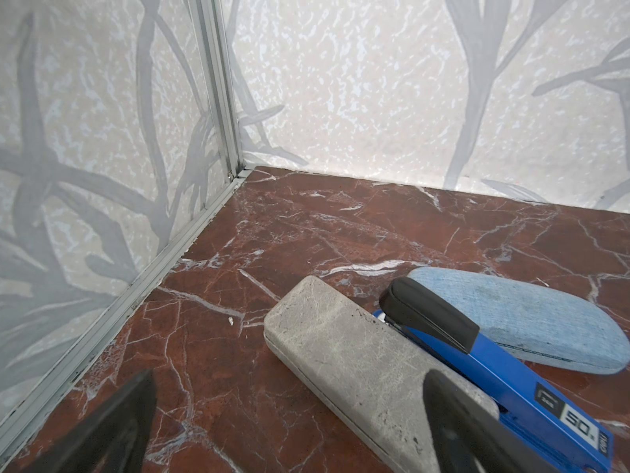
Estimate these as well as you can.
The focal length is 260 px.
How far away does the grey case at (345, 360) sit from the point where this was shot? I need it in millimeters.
195 mm
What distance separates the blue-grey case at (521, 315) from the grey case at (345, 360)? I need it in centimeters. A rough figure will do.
15 cm
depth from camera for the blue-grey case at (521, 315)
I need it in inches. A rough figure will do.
9 in
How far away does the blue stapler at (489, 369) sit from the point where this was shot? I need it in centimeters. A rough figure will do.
18 cm
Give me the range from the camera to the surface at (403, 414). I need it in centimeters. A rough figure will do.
17 cm
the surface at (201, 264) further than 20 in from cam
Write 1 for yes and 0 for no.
0
